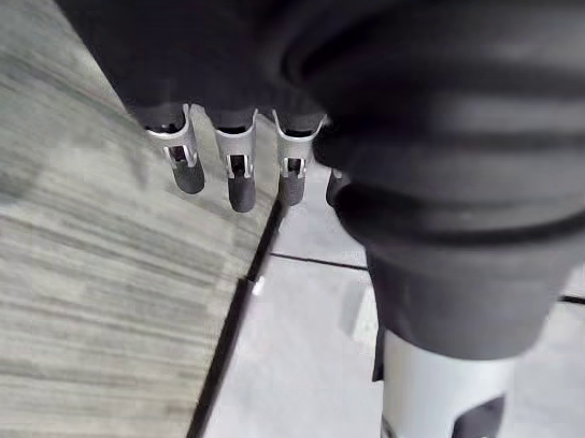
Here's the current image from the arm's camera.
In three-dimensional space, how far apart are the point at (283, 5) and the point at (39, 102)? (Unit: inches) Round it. The distance is about 23 inches.
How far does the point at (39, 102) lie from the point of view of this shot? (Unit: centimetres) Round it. Roughly 49 centimetres.
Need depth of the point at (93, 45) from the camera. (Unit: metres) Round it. Its depth is about 0.07 metres.
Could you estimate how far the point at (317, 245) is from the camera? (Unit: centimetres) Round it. Maybe 69 centimetres.
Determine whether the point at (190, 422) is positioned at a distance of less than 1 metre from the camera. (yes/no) Yes.
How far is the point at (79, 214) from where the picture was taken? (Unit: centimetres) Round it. Roughly 51 centimetres.
